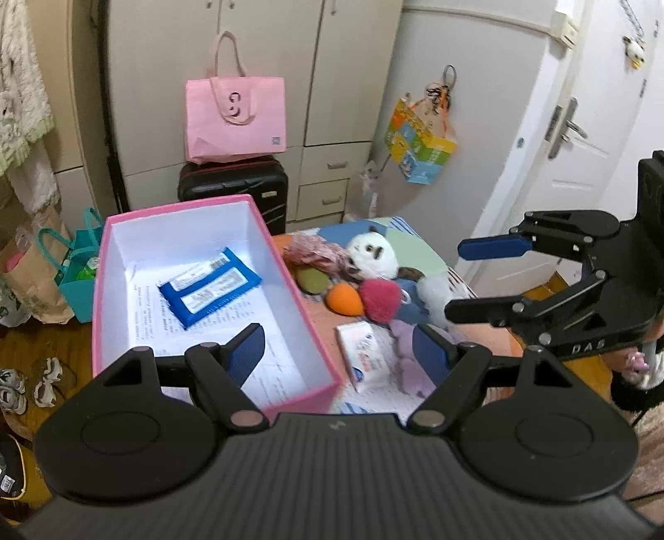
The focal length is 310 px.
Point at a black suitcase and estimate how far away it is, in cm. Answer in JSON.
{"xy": [259, 177], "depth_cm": 92.6}
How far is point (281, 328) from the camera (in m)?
0.368
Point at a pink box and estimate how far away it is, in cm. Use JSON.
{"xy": [148, 246], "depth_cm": 37.9}
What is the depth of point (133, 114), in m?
0.747
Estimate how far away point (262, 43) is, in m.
0.810
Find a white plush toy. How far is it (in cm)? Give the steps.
Position in the image: (372, 257)
Edges: (348, 253), (395, 253)
Span in the image = 395 - 348 = 47 px
Physical span ≈ 7.0 cm
Depth = focal length × physical span / span in the image = 310 × 7.0 / 47 = 46.2 cm
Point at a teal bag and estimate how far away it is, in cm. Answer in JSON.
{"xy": [79, 293], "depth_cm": 69.9}
